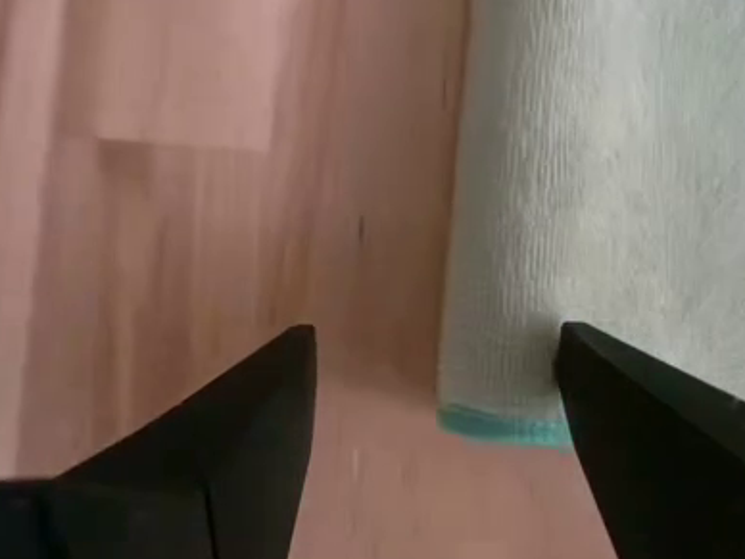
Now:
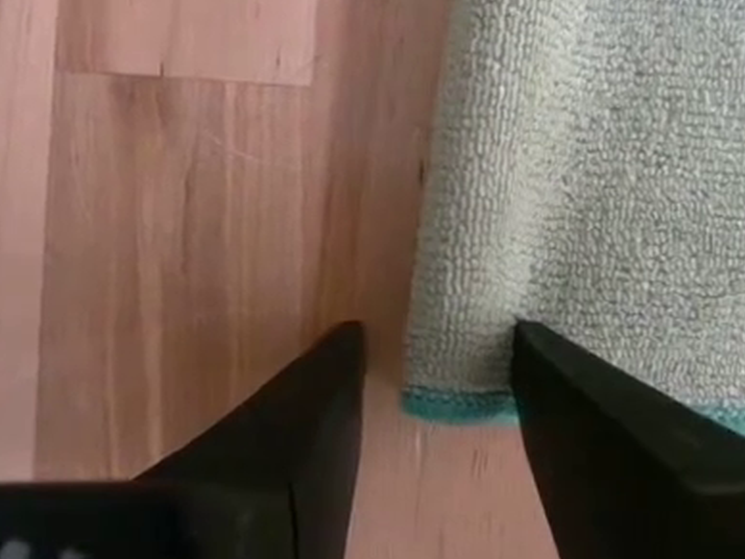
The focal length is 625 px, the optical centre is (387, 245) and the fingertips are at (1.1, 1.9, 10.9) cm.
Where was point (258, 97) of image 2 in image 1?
[223, 161]
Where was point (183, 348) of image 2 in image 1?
[152, 376]
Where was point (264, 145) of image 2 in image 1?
[227, 200]
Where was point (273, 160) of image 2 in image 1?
[235, 213]
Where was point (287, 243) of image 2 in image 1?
[245, 284]
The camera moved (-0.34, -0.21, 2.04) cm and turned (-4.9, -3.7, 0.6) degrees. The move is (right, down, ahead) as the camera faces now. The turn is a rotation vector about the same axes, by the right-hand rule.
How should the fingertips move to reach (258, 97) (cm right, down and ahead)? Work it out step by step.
In image 1: (223, 161)
Lens distortion: small, but the point shifts too little to triangulate reliably
Depth by eye ≈ 10.2 cm
Right of the camera = (x − centre x) × depth / focal length = (258 − 387) × 10.2 / 625 = -2.1 cm
Down from the camera = (y − centre y) × depth / focal length = (97 − 245) × 10.2 / 625 = -2.4 cm
Offset = (right, down, depth) − fingertips = (-2.1, -2.4, 10.2) − (1.1, 1.9, 10.9) = (-3.2, -4.3, -0.7) cm
Between the fingers? no
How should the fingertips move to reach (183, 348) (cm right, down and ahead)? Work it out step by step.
In image 1: (152, 376)
Lens distortion: small
Corrected for the turn = (152, 376) rotated by (4.9, 3.7, -0.6) degrees = (201, 321)
Shift in y = 321 − 348 = -27 px
Pixels from centre = 321 − 245 = 76 px
Depth = (focal length × move down − pixels from centre × move ahead) / shift = (625 × (-0.21) − 76 × 2.04) / (-27) = (-131.25 − 155.04) / (-27) = -286.29 / (-27) = 10.6 cm
Right of the camera = (x − centre x) × depth / focal length = (183 − 387) × 10.6 / 625 = -3.5 cm
Down from the camera = (y − centre y) × depth / focal length = (348 − 245) × 10.6 / 625 = 1.7 cm
Offset = (right, down, depth) − fingertips = (-3.5, 1.7, 10.6) − (1.1, 1.9, 10.9) = (-4.6, -0.2, -0.3) cm
Between the fingers? maybe
